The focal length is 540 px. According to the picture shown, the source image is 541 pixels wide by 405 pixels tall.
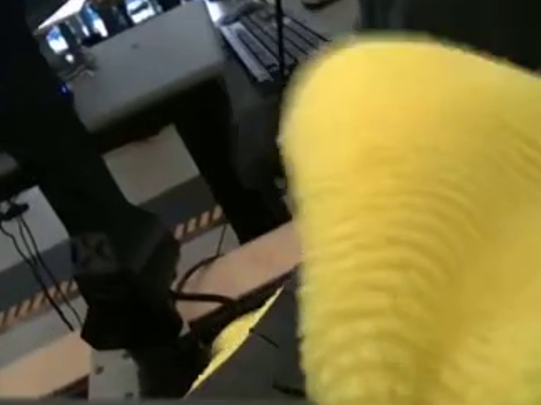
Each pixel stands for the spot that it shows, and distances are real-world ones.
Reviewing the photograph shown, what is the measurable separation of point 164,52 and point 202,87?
0.18 meters

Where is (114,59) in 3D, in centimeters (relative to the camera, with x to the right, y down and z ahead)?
(-29.1, -26.8, 101.4)

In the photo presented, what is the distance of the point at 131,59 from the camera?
0.96 m

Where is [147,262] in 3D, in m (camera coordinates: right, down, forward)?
(-0.095, 0.047, 0.424)

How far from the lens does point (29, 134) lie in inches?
14.29

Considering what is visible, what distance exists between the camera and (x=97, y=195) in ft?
1.31

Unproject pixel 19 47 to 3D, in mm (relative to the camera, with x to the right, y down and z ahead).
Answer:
(-161, -100, 348)

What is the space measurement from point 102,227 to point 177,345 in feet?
0.48

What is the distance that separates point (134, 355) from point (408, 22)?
0.39 metres

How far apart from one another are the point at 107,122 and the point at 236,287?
12.91 inches

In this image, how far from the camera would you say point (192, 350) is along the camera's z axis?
1.623ft

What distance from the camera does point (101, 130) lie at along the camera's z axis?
29.81 inches

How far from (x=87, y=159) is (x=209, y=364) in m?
0.22

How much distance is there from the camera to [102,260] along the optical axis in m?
0.40

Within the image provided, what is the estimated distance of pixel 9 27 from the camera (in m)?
0.34

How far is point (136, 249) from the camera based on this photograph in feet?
1.37

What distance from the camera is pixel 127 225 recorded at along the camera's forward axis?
417mm

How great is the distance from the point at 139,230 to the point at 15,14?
0.17 meters
